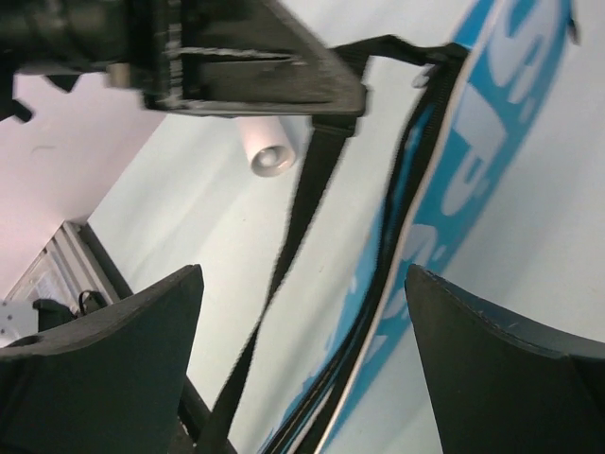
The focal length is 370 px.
[request] left or right to line up w/ the strap at pixel <333, 131>?
[reply] right
[request] Distance of the strap at pixel <333, 131> from the lens (cm)? Digits only.
[reply] 17.2
